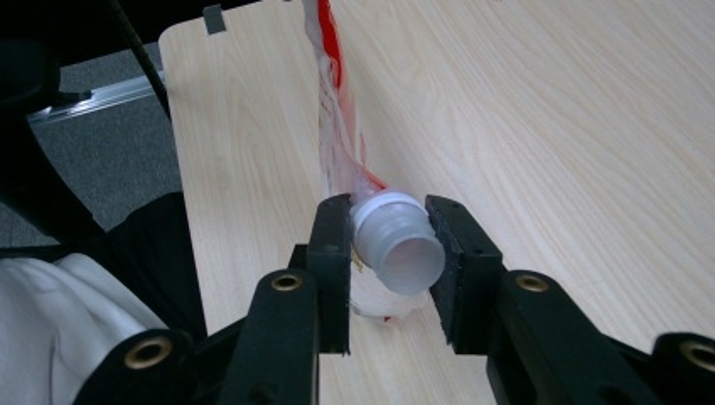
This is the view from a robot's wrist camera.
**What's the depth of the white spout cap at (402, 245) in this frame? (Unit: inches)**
The white spout cap at (402, 245) sits about 3.2 in away.

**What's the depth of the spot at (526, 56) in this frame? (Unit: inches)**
The spot at (526, 56) sits about 14.7 in away.

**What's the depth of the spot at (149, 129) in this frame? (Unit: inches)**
The spot at (149, 129) sits about 44.0 in away.

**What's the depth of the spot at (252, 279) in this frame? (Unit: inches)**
The spot at (252, 279) sits about 11.1 in away.

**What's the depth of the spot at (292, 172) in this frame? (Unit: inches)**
The spot at (292, 172) sits about 12.8 in away.

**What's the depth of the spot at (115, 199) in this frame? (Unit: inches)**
The spot at (115, 199) sits about 40.1 in away.

